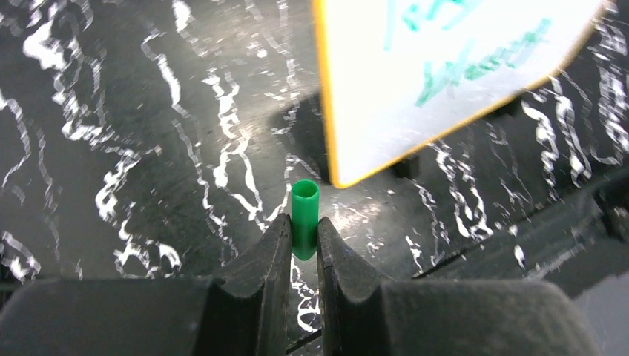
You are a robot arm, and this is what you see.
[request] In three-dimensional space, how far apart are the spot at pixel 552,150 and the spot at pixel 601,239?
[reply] 134 mm
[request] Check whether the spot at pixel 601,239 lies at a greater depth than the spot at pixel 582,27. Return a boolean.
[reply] true
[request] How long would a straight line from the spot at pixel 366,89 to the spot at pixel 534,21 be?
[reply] 162 mm
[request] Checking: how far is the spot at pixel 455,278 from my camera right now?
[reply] 363 mm
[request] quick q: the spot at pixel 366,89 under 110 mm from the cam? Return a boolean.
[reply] false
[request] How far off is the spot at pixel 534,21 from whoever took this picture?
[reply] 252 mm
